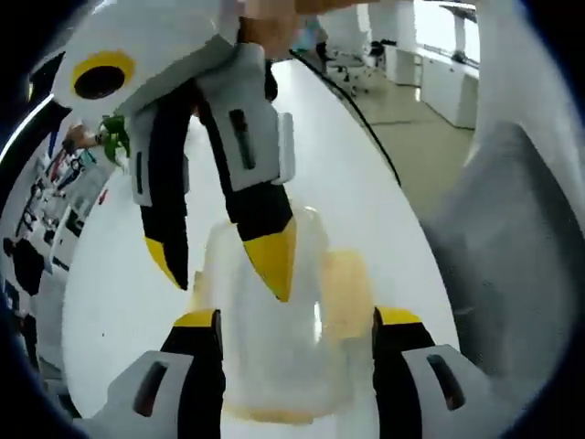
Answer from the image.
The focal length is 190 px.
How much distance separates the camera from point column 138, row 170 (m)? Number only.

0.086

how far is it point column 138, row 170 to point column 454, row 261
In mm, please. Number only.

316

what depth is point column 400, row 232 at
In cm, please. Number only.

21.4

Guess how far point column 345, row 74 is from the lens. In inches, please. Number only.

107.9

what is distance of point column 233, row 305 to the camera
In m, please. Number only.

0.204

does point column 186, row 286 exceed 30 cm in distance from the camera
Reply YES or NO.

NO

